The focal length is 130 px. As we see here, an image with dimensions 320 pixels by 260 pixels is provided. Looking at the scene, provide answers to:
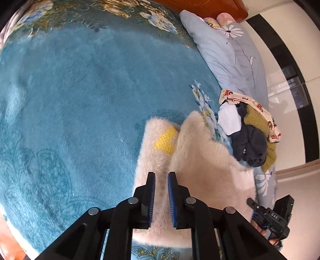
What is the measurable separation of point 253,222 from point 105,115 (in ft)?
1.548

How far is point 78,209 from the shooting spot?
10.9 centimetres

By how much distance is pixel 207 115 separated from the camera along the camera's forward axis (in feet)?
1.143

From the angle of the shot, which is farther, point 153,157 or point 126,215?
point 153,157

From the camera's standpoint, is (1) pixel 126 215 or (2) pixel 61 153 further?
(2) pixel 61 153

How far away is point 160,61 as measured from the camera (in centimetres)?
30.0

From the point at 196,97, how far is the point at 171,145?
0.233 meters

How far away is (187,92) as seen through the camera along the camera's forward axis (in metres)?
0.323

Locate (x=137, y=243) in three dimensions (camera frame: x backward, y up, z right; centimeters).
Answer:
(-12.8, -15.8, -3.3)

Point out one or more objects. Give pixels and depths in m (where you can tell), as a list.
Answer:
- fluffy cream sweater (191, 153)
- blue floral blanket (73, 94): 0.149 m
- pale blue floral quilt (225, 50): 0.461 m

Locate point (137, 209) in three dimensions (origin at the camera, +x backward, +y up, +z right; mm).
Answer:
(-67, -49, -14)

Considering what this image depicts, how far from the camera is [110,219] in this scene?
0.197 feet

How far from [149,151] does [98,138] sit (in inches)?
2.77

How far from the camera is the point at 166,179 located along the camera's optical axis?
0.136 metres

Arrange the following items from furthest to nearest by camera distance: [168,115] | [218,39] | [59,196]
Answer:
1. [218,39]
2. [168,115]
3. [59,196]

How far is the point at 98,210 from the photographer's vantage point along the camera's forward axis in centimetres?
6.1

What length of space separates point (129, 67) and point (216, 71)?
42.3cm

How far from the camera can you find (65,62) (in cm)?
14.8
